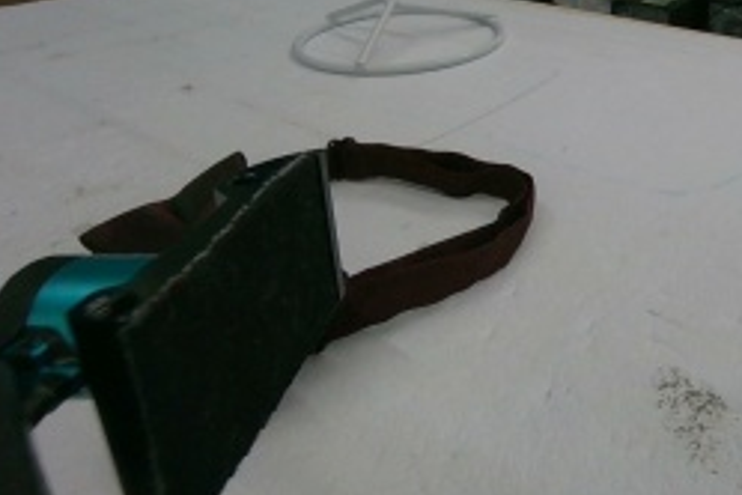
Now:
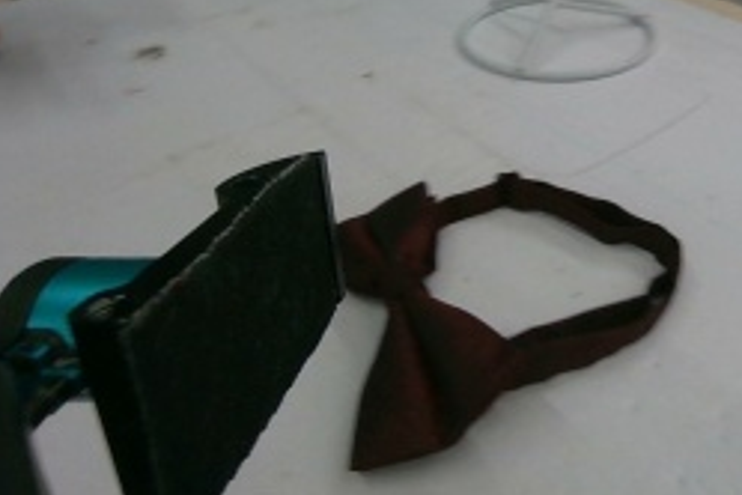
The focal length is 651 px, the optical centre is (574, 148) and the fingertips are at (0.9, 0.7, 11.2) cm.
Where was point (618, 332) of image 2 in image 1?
[468, 257]
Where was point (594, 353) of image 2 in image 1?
[443, 290]
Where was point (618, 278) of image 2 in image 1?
[467, 220]
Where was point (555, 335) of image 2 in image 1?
[394, 267]
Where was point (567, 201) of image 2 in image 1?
[409, 158]
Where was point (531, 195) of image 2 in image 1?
[371, 161]
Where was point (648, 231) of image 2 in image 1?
[497, 172]
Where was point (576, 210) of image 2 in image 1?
[419, 165]
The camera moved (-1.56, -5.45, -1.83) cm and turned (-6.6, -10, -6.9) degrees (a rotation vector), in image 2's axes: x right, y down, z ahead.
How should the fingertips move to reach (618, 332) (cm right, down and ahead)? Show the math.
In image 1: (468, 257)
Lens distortion: small
With the camera's turn undone = (468, 257) rotated by (6.6, 10, 6.9) degrees = (575, 174)
Shift in y = 174 - 332 = -158 px
Pixels from centre = 174 - 148 = 26 px
Depth = (focal length · move down - pixels from centre · move ahead) / shift = (651 · (-5.45) - 26 · (-1.83)) / (-158) = (-3547.95 - (-47.58)) / (-158) = -3500.37 / (-158) = 22.2 cm
Right of the camera = (x - centre x) · depth / focal length = (618 - 574) · 22.2 / 651 = 1.5 cm
Down from the camera = (y - centre y) · depth / focal length = (332 - 148) · 22.2 / 651 = 6.3 cm
Offset = (right, down, depth) - fingertips = (1.5, 6.3, 22.2) - (0.9, 0.7, 11.2) = (0.6, 5.6, 11.0) cm
Between the fingers? no
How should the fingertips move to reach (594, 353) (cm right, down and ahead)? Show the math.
In image 1: (443, 290)
Lens distortion: small
With the camera's turn undone = (443, 290) rotated by (6.6, 10, 6.9) degrees = (548, 202)
Shift in y = 202 - 353 = -151 px
Pixels from centre = 202 - 148 = 54 px
Depth = (focal length · move down - pixels from centre · move ahead) / shift = (651 · (-5.45) - 54 · (-1.83)) / (-151) = (-3547.95 - (-98.82)) / (-151) = -3449.13 / (-151) = 22.8 cm
Right of the camera = (x - centre x) · depth / focal length = (594 - 574) · 22.8 / 651 = 0.7 cm
Down from the camera = (y - centre y) · depth / focal length = (353 - 148) · 22.8 / 651 = 7.2 cm
Offset = (right, down, depth) - fingertips = (0.7, 7.2, 22.8) - (0.9, 0.7, 11.2) = (-0.2, 6.5, 11.6) cm
Between the fingers? no
